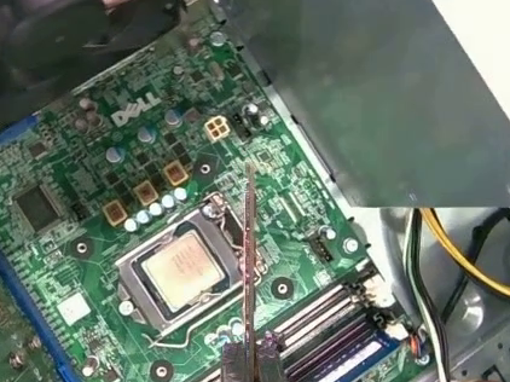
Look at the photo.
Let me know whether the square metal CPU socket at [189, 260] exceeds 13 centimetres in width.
No.

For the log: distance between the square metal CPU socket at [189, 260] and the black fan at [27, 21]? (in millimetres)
approx 143 millimetres

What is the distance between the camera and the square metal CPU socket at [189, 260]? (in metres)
Somewhere near 0.244 metres.

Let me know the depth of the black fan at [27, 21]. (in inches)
The camera is 5.5 inches from the black fan at [27, 21].

